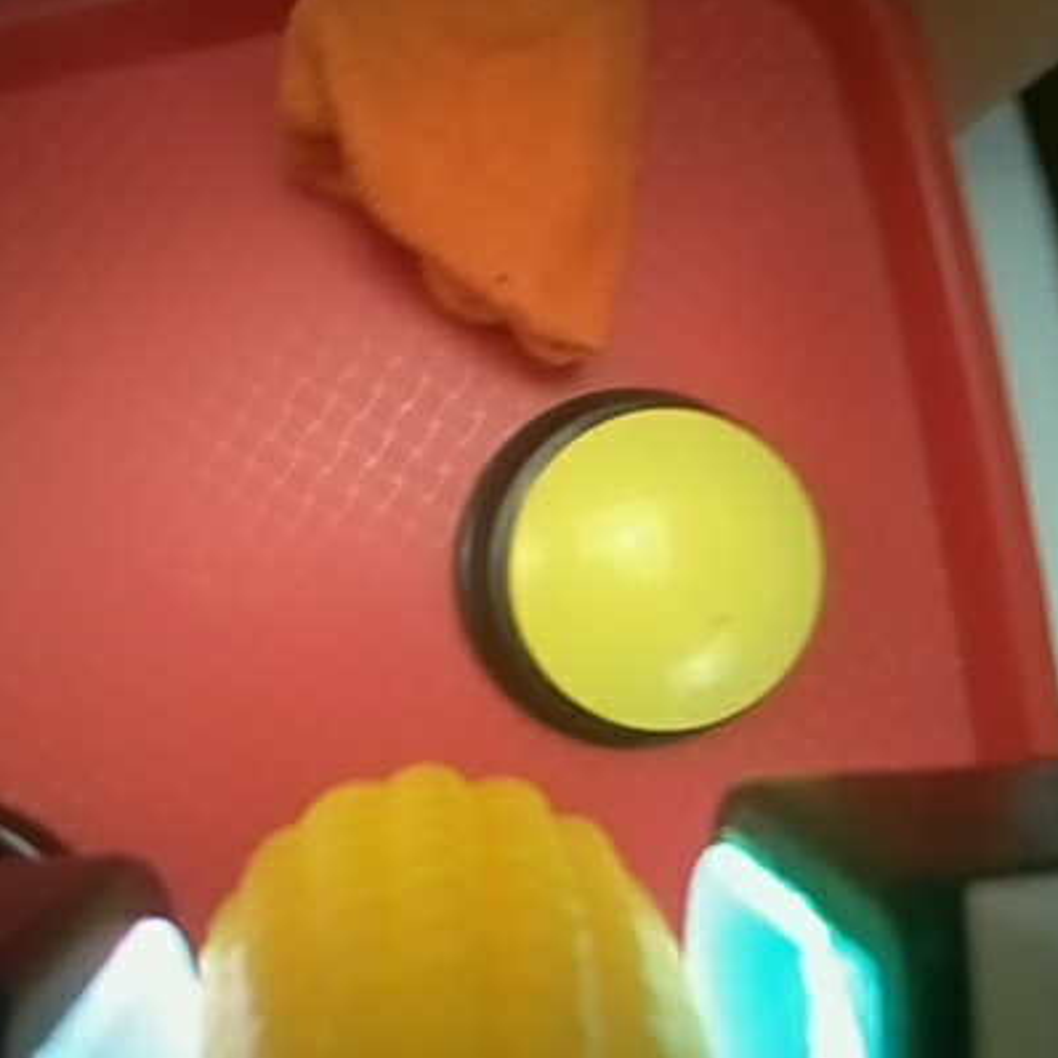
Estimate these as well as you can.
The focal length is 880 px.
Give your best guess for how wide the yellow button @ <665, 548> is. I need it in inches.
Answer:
My estimate is 2.7 in.
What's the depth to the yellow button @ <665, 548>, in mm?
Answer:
Looks like 185 mm.
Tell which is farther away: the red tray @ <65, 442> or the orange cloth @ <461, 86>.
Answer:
Looks like the red tray.
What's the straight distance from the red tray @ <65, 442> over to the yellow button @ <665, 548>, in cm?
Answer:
Around 14.6 cm.
